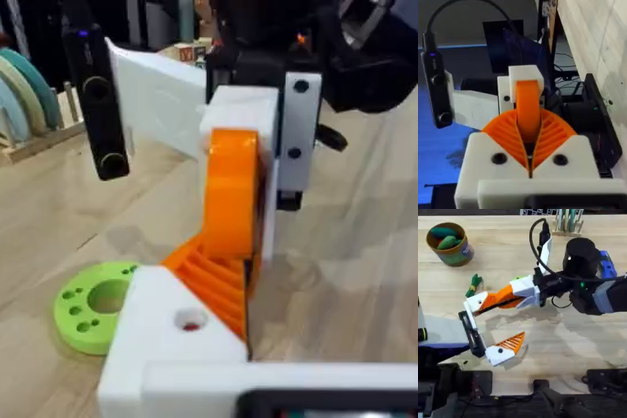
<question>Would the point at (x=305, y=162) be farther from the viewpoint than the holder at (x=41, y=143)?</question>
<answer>no</answer>
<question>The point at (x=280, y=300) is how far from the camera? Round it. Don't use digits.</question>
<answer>thirty-seven centimetres</answer>
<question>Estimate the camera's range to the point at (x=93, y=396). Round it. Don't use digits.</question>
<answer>thirty-one centimetres</answer>
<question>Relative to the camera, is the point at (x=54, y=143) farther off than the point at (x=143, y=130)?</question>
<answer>yes</answer>
